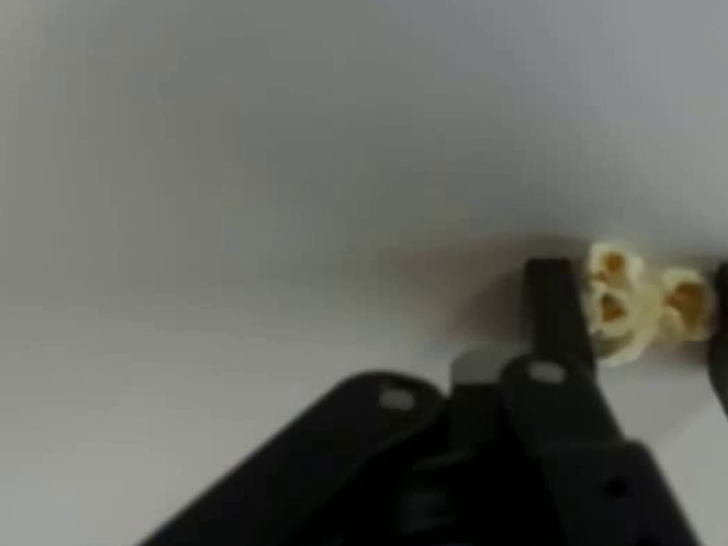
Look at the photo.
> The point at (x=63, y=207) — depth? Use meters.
0.173 meters
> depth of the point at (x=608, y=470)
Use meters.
0.099 meters
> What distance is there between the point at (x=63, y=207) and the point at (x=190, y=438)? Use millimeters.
46 millimeters
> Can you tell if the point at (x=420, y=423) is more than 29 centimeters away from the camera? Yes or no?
no
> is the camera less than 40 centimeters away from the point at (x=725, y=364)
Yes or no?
yes
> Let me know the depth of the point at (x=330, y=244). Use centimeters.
17.1 centimeters
